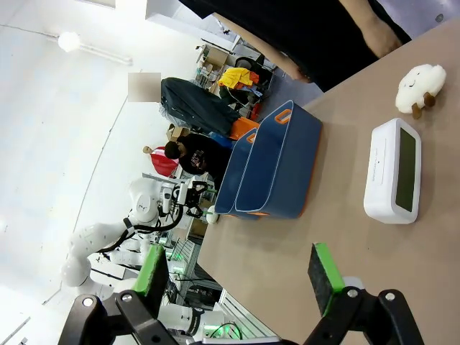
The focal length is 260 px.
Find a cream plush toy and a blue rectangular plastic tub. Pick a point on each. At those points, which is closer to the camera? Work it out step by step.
Cream plush toy: at (420, 85), depth ~ 29.5 cm
Blue rectangular plastic tub: at (275, 182), depth ~ 52.8 cm
Comparison: 29.5 < 52.8
Closer to the camera: cream plush toy
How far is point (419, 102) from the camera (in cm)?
30.5
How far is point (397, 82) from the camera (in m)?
0.391
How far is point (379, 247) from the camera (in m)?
0.329
